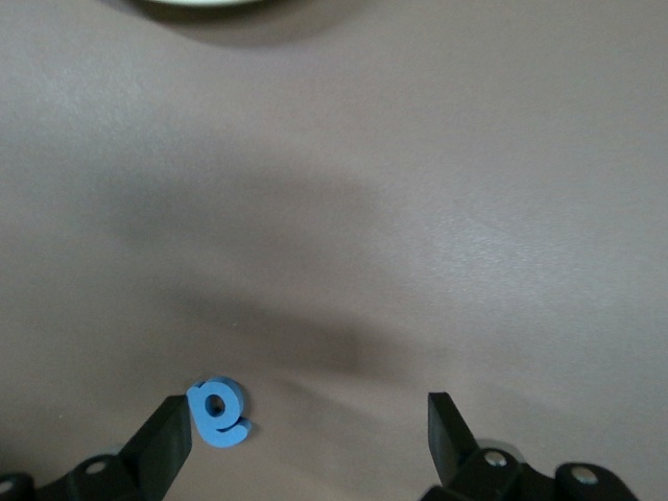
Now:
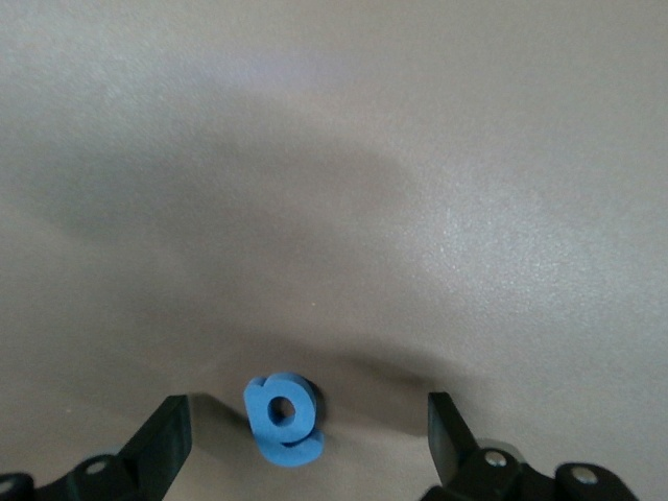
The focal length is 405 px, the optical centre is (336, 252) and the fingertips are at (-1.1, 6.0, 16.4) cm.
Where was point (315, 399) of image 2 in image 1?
[241, 396]
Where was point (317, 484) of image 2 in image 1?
[245, 457]
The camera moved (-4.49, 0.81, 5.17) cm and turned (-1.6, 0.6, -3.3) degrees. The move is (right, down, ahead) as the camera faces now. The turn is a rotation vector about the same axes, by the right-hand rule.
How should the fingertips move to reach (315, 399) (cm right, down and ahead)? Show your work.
In image 1: (241, 396)
Lens distortion: small
Corrected for the turn = (241, 396) rotated by (1.6, -0.6, 3.3) degrees = (230, 378)
Parallax in x = 230 - 315 = -85 px
Pixels from centre = 230 - 336 = -106 px
Depth = (focal length * move right - pixels from centre * move ahead) / parallax = (405 * (-4.49) - (-106) * 5.17) / (-85) = (-1818.45 - (-548.02)) / (-85) = -1270.43 / (-85) = 14.9 cm
Right of the camera = (x - centre x) * depth / focal length = (315 - 336) * 14.9 / 405 = -0.8 cm
Down from the camera = (y - centre y) * depth / focal length = (399 - 252) * 14.9 / 405 = 5.4 cm
From the fingertips = (right, down, depth) - fingertips = (-0.8, 5.4, 14.9) - (-1.1, 6.0, 16.4) = (0.3, -0.6, -1.5) cm
Would closing now pinch that exact spot? yes
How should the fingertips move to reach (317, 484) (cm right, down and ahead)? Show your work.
In image 1: (245, 457)
Lens distortion: small
Corrected for the turn = (245, 457) rotated by (1.6, -0.6, 3.3) degrees = (231, 438)
Parallax in x = 231 - 317 = -86 px
Pixels from centre = 231 - 336 = -105 px
Depth = (focal length * move right - pixels from centre * move ahead) / parallax = (405 * (-4.49) - (-105) * 5.17) / (-86) = (-1818.45 - (-542.85)) / (-86) = -1275.6 / (-86) = 14.8 cm
Right of the camera = (x - centre x) * depth / focal length = (317 - 336) * 14.8 / 405 = -0.7 cm
Down from the camera = (y - centre y) * depth / focal length = (484 - 252) * 14.8 / 405 = 8.5 cm
From the fingertips = (right, down, depth) - fingertips = (-0.7, 8.5, 14.8) - (-1.1, 6.0, 16.4) = (0.4, 2.5, -1.6) cm
Would closing now pinch that exact spot? no
